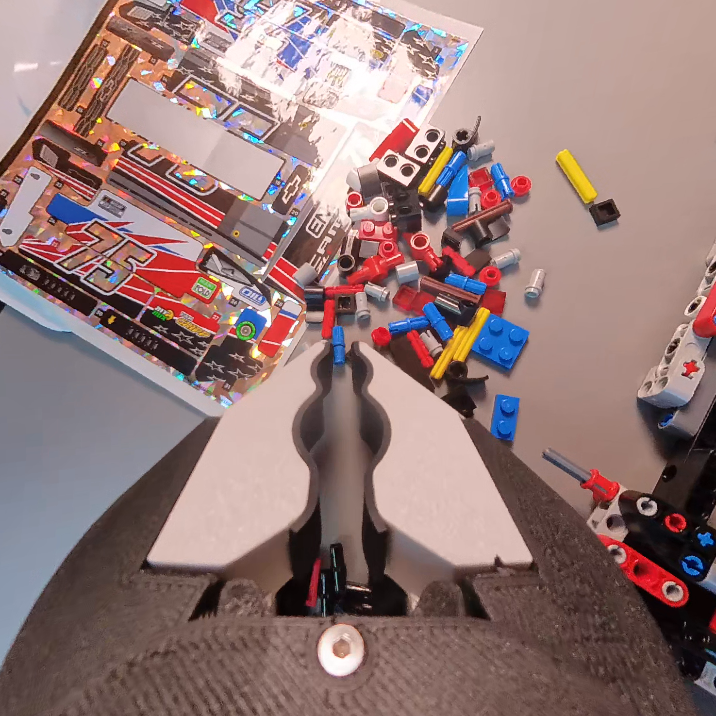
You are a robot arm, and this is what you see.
- depth at the spot at pixel (393, 223): 6.2 inches.
- which farther the spot at pixel (163, 65) vs the spot at pixel (130, 511): The spot at pixel (163, 65).
- the spot at pixel (475, 401) depth: 5.9 inches.
- straight-line distance the spot at pixel (232, 89) to the spot at pixel (475, 401): 6.9 inches.
- the spot at pixel (561, 81) z-depth: 6.9 inches.
- viewer distance to the spot at pixel (638, 127): 6.5 inches.
- the spot at pixel (232, 89) z distance from camera: 7.3 inches.
